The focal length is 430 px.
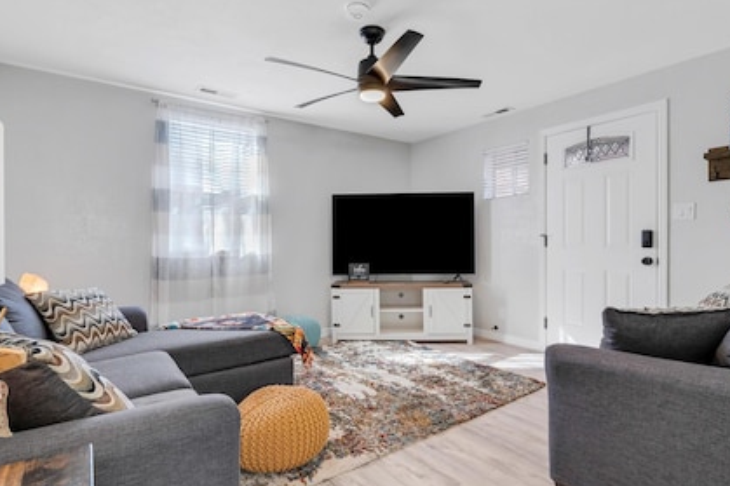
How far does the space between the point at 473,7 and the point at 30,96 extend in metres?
3.25

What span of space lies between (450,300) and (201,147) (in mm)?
2904

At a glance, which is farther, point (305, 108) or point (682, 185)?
point (305, 108)

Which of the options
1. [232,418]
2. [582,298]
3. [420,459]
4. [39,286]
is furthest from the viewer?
[582,298]

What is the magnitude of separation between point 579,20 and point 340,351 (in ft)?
10.6

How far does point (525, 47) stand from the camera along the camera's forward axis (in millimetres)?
2908

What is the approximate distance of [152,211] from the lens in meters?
3.78

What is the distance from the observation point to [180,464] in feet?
3.43

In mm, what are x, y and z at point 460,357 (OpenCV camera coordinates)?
(882, 1055, 3845)

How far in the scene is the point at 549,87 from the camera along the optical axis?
3668 millimetres

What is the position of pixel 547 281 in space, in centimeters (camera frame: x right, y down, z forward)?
(177, 37, 405)

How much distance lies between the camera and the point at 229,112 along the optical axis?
4193mm

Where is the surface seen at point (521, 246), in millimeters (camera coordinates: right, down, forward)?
(1617, 42, 4331)

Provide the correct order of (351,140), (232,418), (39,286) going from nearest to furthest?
(232,418)
(39,286)
(351,140)

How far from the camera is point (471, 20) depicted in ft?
8.37

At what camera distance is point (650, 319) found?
1539mm

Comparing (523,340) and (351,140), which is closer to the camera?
(523,340)

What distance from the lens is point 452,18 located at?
2530mm

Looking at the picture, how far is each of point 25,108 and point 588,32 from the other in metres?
3.99

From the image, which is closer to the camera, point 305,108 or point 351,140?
point 305,108

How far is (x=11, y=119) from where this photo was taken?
10.6 feet

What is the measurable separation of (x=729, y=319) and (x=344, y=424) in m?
1.87

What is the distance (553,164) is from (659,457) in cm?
309
